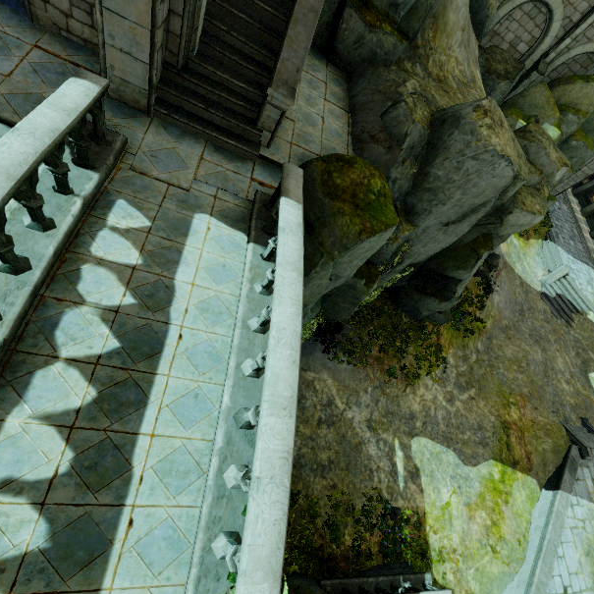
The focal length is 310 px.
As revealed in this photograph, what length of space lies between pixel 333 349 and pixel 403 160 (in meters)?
7.69

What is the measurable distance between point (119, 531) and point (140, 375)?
5.49 feet

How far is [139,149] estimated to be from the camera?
591cm

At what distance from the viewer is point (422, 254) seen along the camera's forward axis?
38.0ft

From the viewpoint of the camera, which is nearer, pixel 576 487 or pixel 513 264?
pixel 576 487

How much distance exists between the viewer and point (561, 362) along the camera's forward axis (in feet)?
65.3

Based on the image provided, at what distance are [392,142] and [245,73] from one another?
4.19 meters

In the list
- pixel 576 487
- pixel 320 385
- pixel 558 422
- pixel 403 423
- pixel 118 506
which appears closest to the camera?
pixel 118 506

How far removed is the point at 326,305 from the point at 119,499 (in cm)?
802

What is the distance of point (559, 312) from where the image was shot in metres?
22.0

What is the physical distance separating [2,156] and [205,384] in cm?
331

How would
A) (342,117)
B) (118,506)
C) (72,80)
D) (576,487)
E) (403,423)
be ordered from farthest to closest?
(576,487) > (403,423) > (342,117) > (72,80) > (118,506)

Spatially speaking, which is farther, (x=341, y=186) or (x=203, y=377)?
(x=341, y=186)

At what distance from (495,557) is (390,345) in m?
9.15

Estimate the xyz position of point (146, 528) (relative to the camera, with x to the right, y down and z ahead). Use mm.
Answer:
(-1681, 2599, 3542)

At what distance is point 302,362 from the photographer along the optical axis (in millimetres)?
12532

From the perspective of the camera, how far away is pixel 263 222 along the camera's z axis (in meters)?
6.11

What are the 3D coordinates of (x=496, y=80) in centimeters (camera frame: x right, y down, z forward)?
(1064, -1157, 1661)

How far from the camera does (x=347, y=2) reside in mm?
8725

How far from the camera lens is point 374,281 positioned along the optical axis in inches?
385

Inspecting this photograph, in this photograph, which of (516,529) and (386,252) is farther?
(516,529)

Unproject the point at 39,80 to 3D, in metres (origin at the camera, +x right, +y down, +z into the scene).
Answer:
(-4.52, -3.82, 5.63)

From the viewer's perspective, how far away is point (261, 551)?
2.65 m
